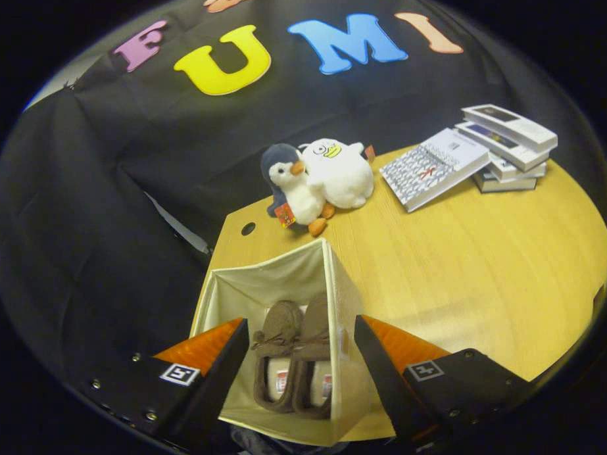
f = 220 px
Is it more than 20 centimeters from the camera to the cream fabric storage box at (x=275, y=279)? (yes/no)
Yes
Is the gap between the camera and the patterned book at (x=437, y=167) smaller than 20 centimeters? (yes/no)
No
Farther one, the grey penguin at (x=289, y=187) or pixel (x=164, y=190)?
Pixel (x=164, y=190)
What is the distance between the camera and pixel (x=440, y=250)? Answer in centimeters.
Roughly 34.2 centimeters
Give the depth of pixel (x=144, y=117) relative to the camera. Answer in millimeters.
Roughly 564 millimeters
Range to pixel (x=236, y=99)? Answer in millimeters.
Roughly 591 millimeters
